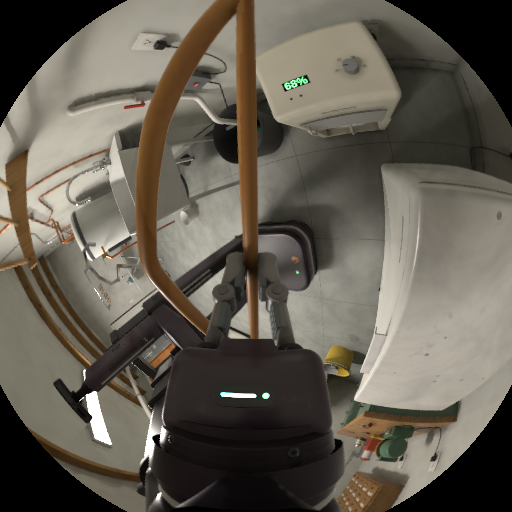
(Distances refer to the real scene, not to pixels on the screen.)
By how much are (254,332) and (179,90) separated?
0.679ft

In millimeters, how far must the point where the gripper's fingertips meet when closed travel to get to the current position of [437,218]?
254

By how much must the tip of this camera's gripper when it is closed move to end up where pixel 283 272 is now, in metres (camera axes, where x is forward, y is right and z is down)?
(1.077, 0.196, 0.106)

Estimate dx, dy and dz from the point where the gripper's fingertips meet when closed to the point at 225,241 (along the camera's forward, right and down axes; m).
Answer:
(1.737, -0.329, -0.168)

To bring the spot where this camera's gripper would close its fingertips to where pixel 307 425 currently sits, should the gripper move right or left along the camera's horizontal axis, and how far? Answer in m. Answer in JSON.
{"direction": "right", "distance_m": 0.018}

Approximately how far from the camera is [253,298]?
13.6cm

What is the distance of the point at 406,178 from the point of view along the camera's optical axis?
226 millimetres

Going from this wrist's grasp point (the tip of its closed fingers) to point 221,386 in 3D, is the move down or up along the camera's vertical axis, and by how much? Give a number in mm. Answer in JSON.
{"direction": "down", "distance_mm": 31}

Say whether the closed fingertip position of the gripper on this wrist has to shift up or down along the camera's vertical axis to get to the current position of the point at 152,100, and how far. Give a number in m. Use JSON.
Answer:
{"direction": "up", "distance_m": 0.089}

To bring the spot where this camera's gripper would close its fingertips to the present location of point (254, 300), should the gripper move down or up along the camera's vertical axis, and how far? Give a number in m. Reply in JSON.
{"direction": "down", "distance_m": 0.026}

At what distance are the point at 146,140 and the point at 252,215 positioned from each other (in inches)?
2.90

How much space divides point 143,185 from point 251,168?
62 millimetres

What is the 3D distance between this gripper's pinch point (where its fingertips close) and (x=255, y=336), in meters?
0.099

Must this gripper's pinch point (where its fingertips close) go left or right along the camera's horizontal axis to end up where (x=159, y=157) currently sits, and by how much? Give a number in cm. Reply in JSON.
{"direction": "left", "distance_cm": 5.0}

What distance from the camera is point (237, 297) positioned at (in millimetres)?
103

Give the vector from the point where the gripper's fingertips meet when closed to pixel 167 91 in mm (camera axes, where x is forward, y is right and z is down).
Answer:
(-71, -40, -90)

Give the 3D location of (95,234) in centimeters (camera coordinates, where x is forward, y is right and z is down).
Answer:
(104.6, -141.4, -18.9)

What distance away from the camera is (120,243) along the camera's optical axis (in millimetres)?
1381

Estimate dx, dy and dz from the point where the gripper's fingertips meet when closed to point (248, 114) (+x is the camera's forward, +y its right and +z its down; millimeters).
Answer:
(-58, 0, -76)

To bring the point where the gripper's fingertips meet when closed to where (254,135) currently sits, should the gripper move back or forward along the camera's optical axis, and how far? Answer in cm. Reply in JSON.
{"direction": "back", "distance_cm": 5.0}
